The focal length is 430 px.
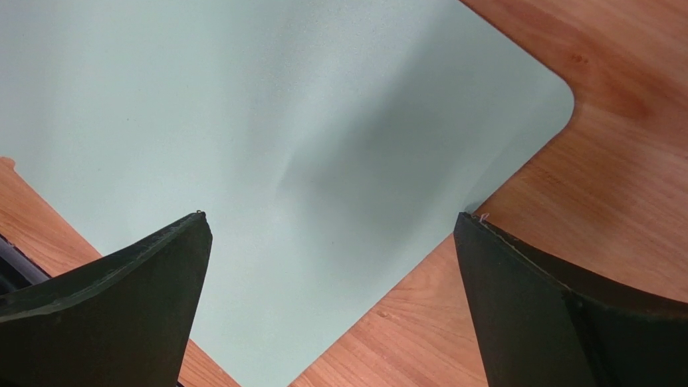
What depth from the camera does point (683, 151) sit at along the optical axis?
12.2 cm

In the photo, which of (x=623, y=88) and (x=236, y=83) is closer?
(x=623, y=88)

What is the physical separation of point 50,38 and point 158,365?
17.6 cm

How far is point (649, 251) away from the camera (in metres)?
0.136

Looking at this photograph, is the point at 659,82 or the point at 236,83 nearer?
the point at 659,82

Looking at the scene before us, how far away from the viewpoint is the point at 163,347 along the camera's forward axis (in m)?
0.111

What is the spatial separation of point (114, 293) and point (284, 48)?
10.4 cm

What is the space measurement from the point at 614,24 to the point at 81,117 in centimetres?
22.8

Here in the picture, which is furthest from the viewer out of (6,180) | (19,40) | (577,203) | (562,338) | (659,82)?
(6,180)

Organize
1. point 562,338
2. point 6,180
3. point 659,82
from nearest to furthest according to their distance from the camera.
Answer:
point 562,338 < point 659,82 < point 6,180

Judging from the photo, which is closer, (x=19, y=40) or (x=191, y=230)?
(x=191, y=230)

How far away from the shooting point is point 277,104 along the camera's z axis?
6.51 inches

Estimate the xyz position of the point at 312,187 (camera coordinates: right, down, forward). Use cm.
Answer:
(-1.3, -0.3, 17.4)

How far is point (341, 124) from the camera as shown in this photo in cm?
15.8

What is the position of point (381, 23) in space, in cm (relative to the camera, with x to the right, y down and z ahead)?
(1.2, -5.6, 13.9)

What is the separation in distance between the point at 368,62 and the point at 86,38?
0.451ft

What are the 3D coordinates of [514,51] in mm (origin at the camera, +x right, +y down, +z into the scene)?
(51, -43, 128)

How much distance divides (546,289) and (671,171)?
7.1cm

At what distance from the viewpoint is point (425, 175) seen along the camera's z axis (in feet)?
0.504

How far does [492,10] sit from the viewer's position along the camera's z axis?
0.126m

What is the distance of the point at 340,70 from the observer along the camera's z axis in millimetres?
150

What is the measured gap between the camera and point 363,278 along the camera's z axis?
0.596ft

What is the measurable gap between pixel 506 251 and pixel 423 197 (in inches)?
2.06
